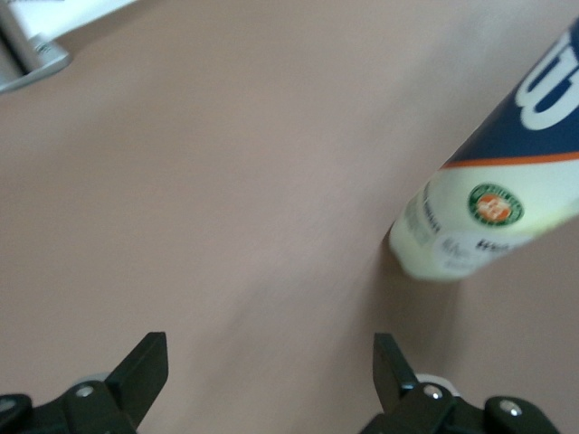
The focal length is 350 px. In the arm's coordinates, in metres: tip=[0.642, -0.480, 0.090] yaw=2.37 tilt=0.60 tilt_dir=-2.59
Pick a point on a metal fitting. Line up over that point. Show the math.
Metal fitting: at (27, 54)
Going straight down, the gripper lands at: (257, 371)
Gap right in the picture: about -0.216 m
Gap up in the picture: about 0.258 m
Picture right, in the arm's axes = (cos(yaw), sin(yaw)) = (cos(2.37), sin(2.37)) = (-0.717, 0.697)
Picture up, in the arm's axes = (-sin(yaw), cos(yaw)) = (-0.697, -0.717)
Move = gap right * picture right + gap up * picture up = -0.216 * (-0.717, 0.697) + 0.258 * (-0.697, -0.717) = (-0.025, -0.336) m
New position = tip + move = (0.642, -0.480) + (-0.025, -0.336) = (0.617, -0.816) m
Length of the move = sqrt((-0.025)^2 + (-0.336)^2) = 0.337 m
Lined up already (within 0.02 m)? 0.337 >= 0.02, so no
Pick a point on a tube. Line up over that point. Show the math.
Tube: at (507, 203)
Going straight down, the gripper lands at: (257, 371)
Gap right in the picture: about 0.123 m
Gap up in the picture: about 0.073 m
Picture right, in the arm's axes = (cos(yaw), sin(yaw)) = (cos(2.37), sin(2.37)) = (-0.717, 0.697)
Picture up, in the arm's axes = (-sin(yaw), cos(yaw)) = (-0.697, -0.717)
Move = gap right * picture right + gap up * picture up = 0.123 * (-0.717, 0.697) + 0.073 * (-0.697, -0.717) = (-0.139, 0.033) m
New position = tip + move = (0.642, -0.480) + (-0.139, 0.033) = (0.503, -0.447) m
Length of the move = sqrt((-0.139)^2 + 0.033^2) = 0.143 m
Lined up already (within 0.02 m)? 0.143 >= 0.02, so no
